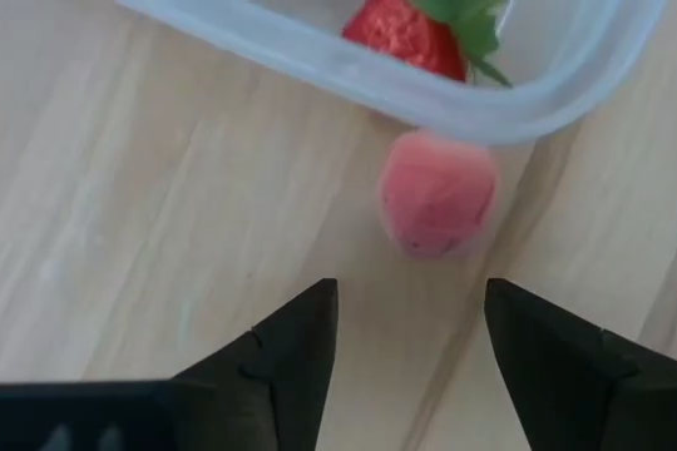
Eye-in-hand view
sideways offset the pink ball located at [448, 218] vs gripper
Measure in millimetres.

right by 6 mm

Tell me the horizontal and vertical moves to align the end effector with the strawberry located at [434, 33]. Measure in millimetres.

right by 2 mm and up by 65 mm

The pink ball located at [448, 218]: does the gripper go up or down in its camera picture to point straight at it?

up

